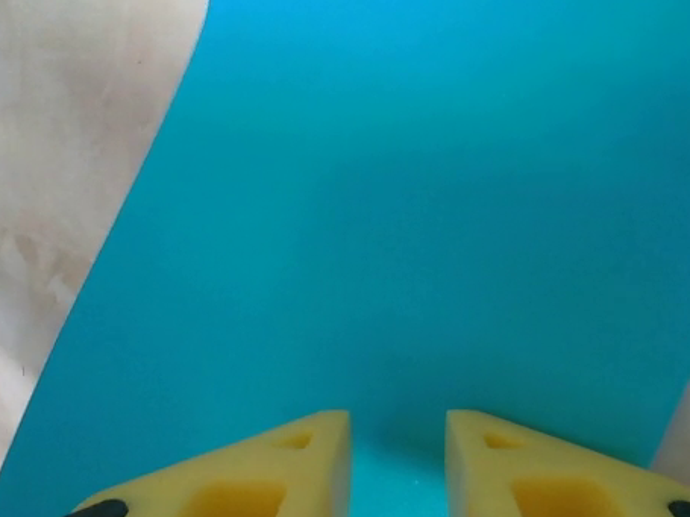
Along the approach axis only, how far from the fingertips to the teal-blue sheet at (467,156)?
1.4 centimetres.
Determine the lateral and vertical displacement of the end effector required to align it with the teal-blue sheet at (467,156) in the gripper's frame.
1.0 centimetres right and 4.2 centimetres up.
